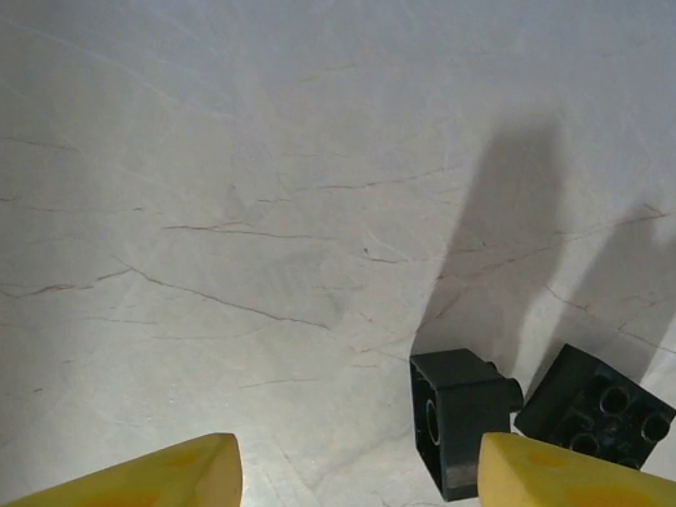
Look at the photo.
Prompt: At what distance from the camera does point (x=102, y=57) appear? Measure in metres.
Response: Depth: 0.143 metres.

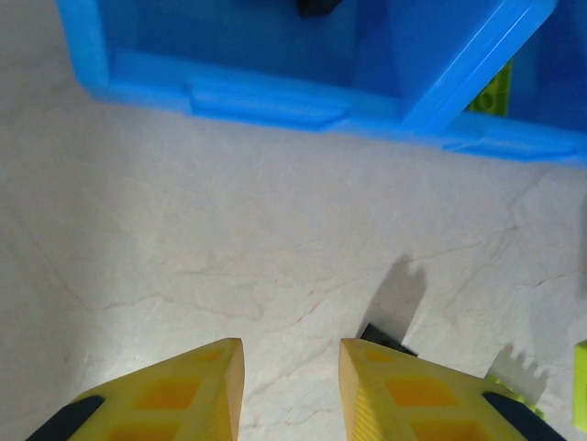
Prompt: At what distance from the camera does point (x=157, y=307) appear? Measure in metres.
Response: Depth: 0.199 metres.

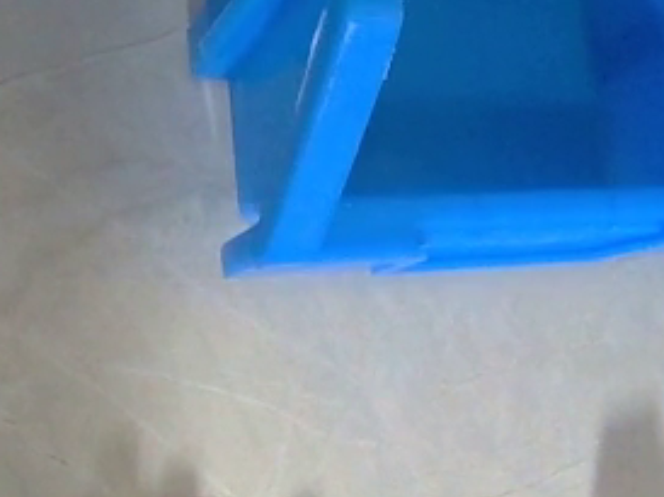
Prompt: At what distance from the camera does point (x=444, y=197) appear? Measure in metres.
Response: Depth: 0.229 metres.

